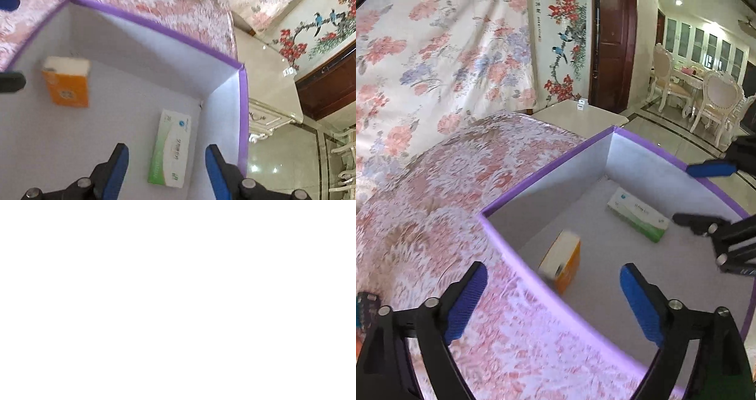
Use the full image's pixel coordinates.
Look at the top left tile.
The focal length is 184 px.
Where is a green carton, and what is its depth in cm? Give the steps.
Pixel: (172, 149)
Endpoints: (154, 145), (188, 152)
Size in the image = sqrt((188 - 154)**2 + (152 - 145)**2) = 35 px
True size ~ 4.8 cm
Distance = focal length * true size / size in the image = 184 * 4.8 / 35 = 25.2 cm
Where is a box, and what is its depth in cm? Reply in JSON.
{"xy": [243, 124], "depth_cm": 18.5}
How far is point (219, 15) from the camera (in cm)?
47.9
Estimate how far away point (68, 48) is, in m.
0.24
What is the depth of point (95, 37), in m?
0.23
